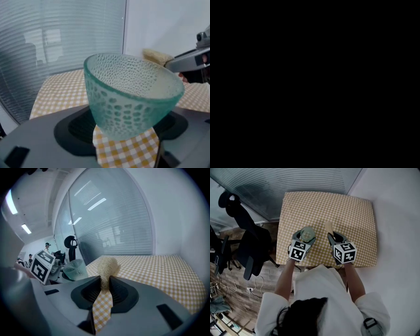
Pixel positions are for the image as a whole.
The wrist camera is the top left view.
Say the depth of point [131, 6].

297 millimeters

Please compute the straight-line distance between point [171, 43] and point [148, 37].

222 millimeters

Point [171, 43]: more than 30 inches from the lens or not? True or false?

false

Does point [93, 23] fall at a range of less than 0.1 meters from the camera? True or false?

false

